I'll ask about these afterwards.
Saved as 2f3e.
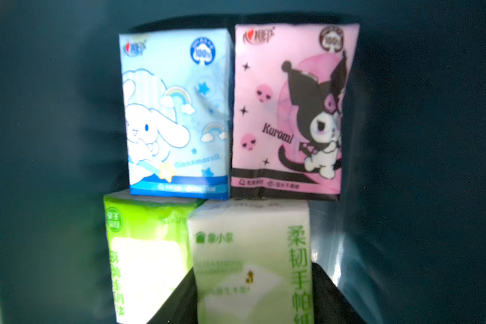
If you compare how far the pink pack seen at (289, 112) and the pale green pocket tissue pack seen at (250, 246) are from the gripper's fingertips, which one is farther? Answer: pink pack
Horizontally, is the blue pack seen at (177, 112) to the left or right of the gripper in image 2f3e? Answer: left
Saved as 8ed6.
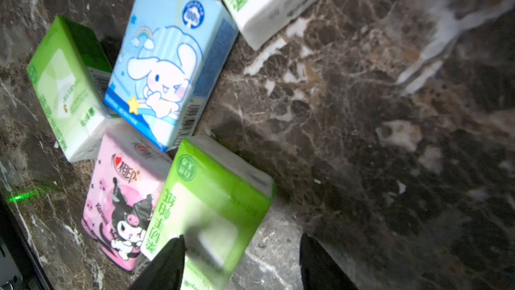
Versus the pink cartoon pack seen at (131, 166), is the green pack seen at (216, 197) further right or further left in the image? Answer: right
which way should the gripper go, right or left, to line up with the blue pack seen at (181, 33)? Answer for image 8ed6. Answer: left
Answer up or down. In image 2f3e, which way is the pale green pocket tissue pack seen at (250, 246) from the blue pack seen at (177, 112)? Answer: down
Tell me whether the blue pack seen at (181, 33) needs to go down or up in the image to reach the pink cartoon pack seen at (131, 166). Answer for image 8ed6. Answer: down
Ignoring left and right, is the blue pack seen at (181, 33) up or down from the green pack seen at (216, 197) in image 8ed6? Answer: up
